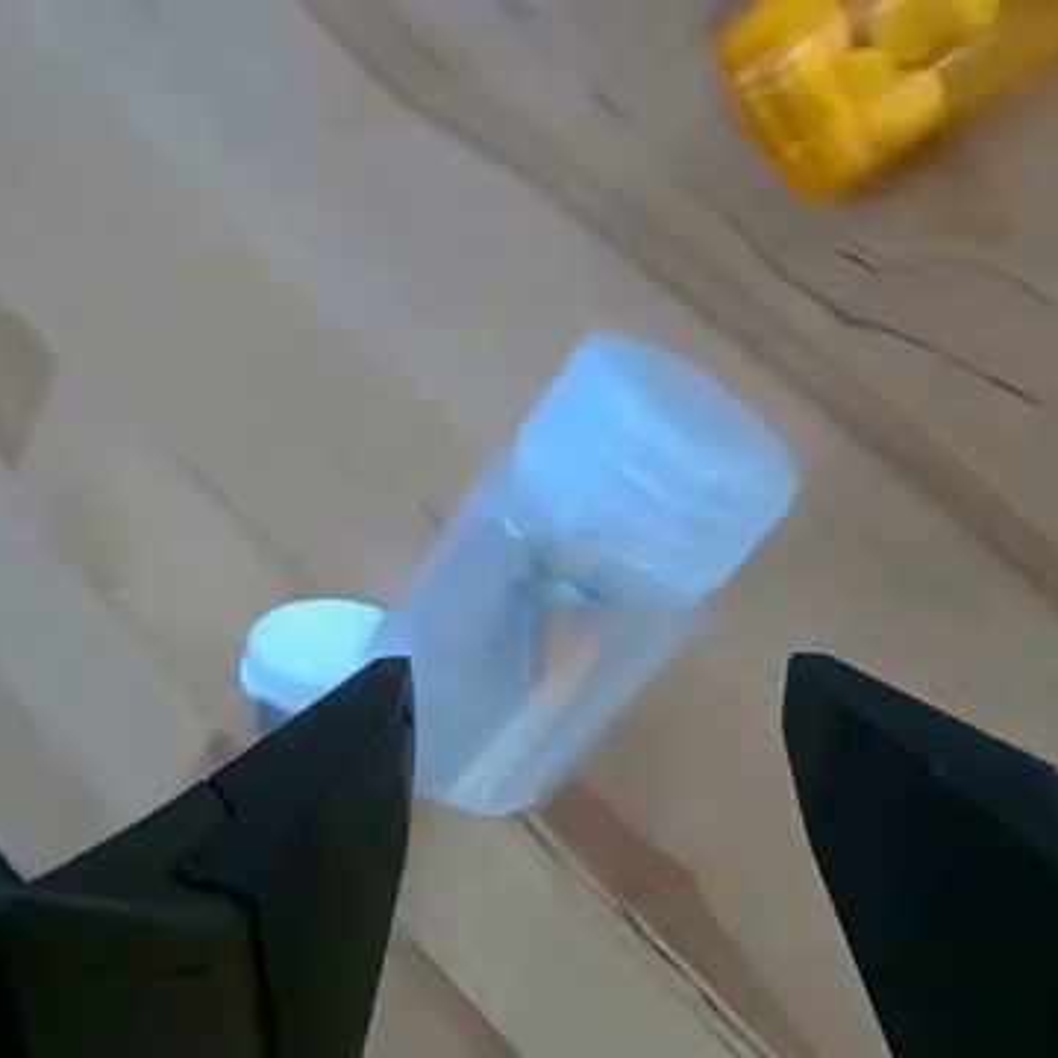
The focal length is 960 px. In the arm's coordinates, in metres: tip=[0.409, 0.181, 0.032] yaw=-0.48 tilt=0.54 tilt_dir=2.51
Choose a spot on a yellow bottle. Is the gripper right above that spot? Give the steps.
Yellow bottle: at (853, 74)
Going straight down, the gripper lands at: (714, 608)
Error right in the image ~ 0.016 m
Error up in the image ~ 0.066 m
Image right, in the arm's axes = (cos(yaw), sin(yaw)) = (cos(-0.48), sin(-0.48)) = (0.887, -0.462)
Image up, in the arm's axes = (-sin(yaw), cos(yaw)) = (0.462, 0.887)
Move = error right * image right + error up * image up = 0.016 * (0.887, -0.462) + 0.066 * (0.462, 0.887) = (0.045, 0.051) m
Target = tip + move = (0.409, 0.181) + (0.045, 0.051) = (0.454, 0.232) m
Length of the move = sqrt(0.045**2 + 0.051**2) = 0.068 m
Lined up (within 0.02 m)? 0.068 >= 0.02, so no
